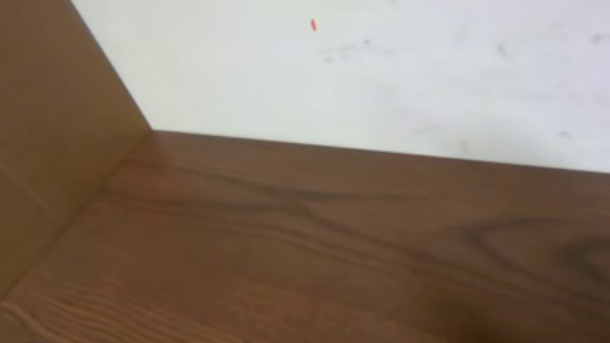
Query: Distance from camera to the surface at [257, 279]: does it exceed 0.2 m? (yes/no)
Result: yes
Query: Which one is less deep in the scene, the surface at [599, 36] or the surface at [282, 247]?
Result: the surface at [599, 36]
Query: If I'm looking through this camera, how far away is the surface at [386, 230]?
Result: approximately 0.488 m
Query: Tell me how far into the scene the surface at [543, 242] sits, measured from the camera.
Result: approximately 0.432 m
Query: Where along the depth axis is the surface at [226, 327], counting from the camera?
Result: approximately 0.449 m
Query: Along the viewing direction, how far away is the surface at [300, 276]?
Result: approximately 0.473 m
